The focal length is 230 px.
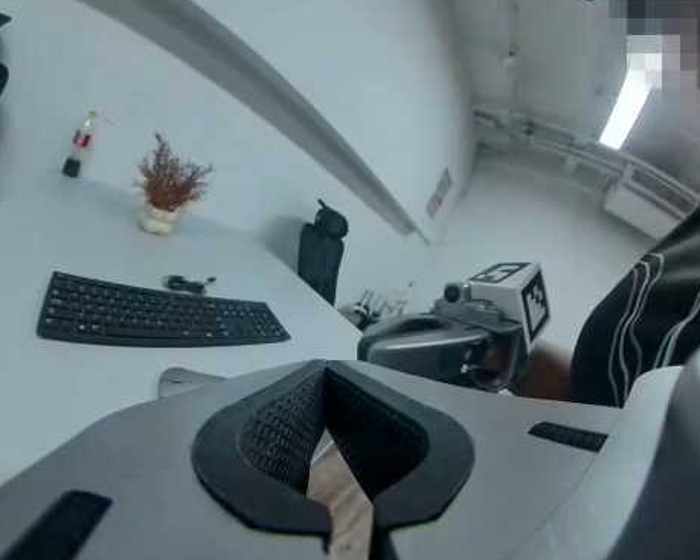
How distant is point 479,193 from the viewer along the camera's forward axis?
9.627 feet

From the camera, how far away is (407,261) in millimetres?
3025

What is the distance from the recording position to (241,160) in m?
0.925

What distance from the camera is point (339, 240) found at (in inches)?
56.71

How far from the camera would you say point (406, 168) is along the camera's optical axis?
67.72 inches

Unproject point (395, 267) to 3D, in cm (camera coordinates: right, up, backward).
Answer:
(58.1, 15.0, -291.8)

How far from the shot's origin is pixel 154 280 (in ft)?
1.228

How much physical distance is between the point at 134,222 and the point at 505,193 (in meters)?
3.708

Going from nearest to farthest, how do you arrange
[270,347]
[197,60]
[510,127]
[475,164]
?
[270,347]
[197,60]
[510,127]
[475,164]

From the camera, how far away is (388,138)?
1374 mm

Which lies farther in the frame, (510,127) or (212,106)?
(510,127)

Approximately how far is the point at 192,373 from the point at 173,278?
237 millimetres

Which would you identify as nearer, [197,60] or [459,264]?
[197,60]

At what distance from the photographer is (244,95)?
2.483 ft

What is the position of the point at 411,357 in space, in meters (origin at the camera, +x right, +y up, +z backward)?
(0.041, -0.052, -0.152)

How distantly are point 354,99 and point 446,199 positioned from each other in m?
2.051

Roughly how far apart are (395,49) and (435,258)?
2.549 metres

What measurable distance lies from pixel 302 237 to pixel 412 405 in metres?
1.070

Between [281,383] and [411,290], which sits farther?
[411,290]

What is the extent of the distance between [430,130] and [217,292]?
6.764ft

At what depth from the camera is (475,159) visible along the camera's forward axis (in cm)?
290.2

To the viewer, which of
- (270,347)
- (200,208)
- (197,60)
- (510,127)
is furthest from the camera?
(510,127)

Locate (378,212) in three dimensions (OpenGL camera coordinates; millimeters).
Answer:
(271, 604, -2028)
